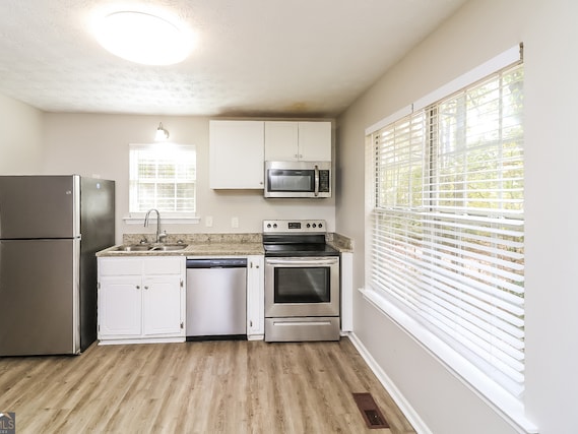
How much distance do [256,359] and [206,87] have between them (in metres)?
2.46

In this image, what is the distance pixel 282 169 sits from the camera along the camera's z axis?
3463 mm

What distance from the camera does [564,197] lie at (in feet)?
3.59

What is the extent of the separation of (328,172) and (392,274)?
1.47 m

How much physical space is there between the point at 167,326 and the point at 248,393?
1208 mm

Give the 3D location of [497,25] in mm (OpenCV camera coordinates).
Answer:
(900, -828, 1406)

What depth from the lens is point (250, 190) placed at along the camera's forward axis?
149 inches

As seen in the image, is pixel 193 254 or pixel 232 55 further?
pixel 193 254

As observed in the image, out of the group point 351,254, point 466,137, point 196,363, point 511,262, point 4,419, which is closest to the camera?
point 511,262

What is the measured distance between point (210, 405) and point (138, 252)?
5.33 feet

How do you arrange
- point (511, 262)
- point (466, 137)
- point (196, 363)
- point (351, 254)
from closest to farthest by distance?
point (511, 262) < point (466, 137) < point (196, 363) < point (351, 254)

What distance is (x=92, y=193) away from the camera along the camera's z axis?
3.03 meters

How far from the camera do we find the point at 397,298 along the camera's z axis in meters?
2.38

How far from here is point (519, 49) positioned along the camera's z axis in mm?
1276

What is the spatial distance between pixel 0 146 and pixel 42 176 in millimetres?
641

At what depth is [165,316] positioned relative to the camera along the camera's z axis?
121 inches

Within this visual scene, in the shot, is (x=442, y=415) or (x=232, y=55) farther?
(x=232, y=55)

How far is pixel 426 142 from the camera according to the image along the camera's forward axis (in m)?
2.02

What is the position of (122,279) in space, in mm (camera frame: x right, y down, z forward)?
(-1635, 607, 3011)

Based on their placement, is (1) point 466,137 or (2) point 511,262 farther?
(1) point 466,137

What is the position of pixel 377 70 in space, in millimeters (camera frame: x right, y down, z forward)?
(676, -1126, 2455)

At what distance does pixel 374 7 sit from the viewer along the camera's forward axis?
1.64m

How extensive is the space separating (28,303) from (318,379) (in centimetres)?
261
